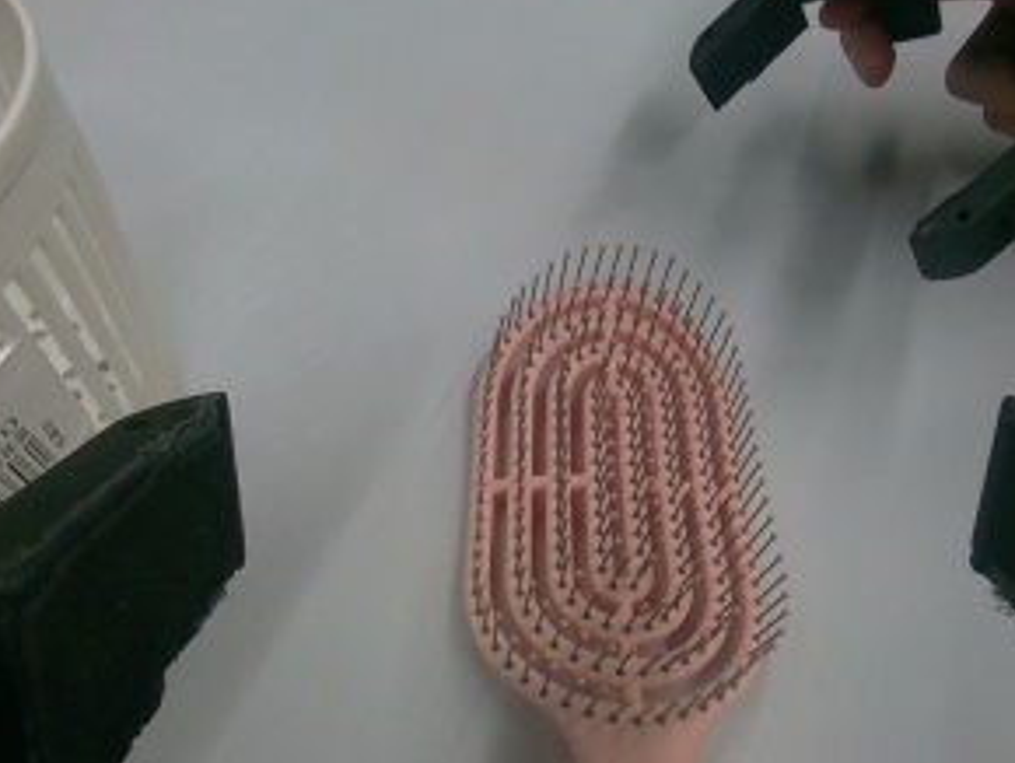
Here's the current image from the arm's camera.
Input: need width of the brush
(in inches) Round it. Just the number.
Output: 3
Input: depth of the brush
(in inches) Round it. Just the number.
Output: 7
